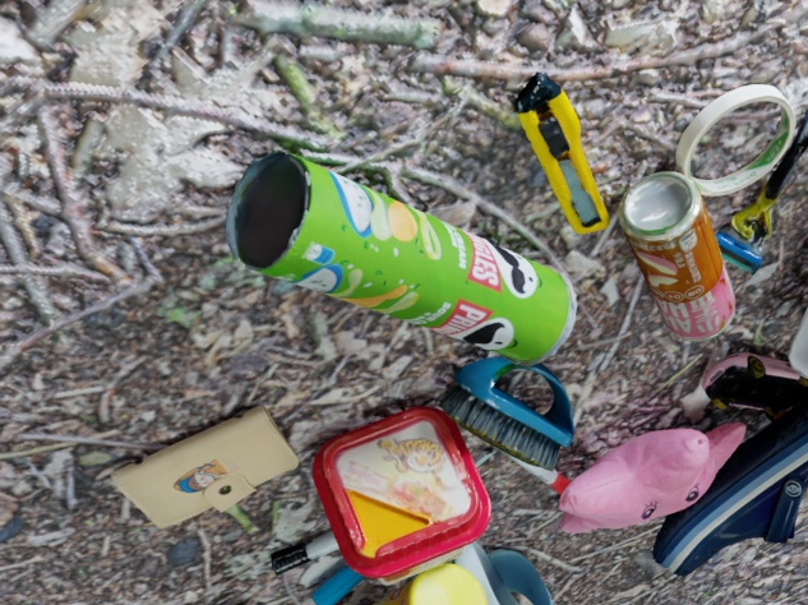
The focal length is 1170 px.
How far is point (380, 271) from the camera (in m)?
0.688
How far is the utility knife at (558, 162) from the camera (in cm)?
74.7
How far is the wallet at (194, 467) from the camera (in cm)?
84.2
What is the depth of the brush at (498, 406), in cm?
90.9
